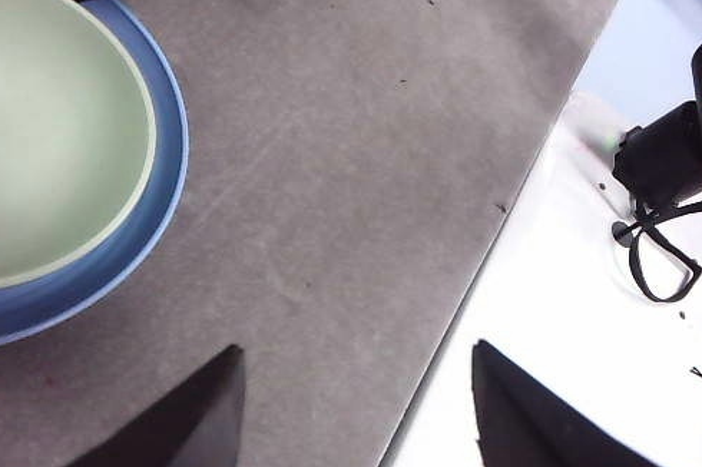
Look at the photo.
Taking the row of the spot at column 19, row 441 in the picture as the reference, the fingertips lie above it.
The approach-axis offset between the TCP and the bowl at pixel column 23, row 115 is 19.8 cm.
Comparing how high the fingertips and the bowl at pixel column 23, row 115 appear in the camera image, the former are lower.
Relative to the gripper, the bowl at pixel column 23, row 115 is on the left.
